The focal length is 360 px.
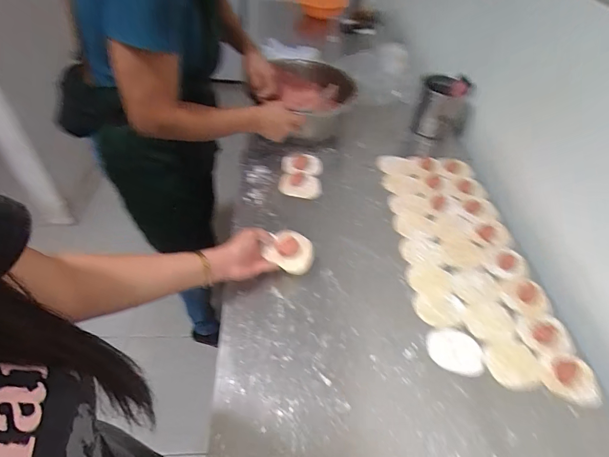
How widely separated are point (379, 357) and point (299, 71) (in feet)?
2.529

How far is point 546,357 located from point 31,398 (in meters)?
0.679

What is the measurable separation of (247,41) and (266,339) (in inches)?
25.58

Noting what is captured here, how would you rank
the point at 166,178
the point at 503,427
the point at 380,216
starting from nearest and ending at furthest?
the point at 503,427 < the point at 380,216 < the point at 166,178

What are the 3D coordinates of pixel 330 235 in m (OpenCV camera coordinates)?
(0.052, 0.015, 0.732)

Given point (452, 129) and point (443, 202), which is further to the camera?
point (452, 129)

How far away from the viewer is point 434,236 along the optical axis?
0.750 m

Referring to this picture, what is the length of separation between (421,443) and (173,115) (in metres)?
0.659

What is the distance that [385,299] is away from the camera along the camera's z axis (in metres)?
0.644

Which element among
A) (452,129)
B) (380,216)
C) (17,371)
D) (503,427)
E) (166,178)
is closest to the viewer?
(17,371)

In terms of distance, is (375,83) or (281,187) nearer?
(281,187)

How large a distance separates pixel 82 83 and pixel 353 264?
672mm

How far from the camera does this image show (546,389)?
0.554m

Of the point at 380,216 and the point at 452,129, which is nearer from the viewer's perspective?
the point at 380,216

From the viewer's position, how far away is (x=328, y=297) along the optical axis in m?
0.633

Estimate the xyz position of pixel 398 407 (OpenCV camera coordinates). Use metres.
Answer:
(0.136, 0.258, 0.517)

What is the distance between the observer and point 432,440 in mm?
492

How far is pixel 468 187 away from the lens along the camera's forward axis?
83.6cm

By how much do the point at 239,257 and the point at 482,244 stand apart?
50.2cm

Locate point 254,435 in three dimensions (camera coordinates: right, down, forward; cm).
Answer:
(-6.7, 27.9, 48.3)

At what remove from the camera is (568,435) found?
0.508m

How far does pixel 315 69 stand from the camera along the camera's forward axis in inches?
38.62

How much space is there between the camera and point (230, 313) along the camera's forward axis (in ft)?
1.962
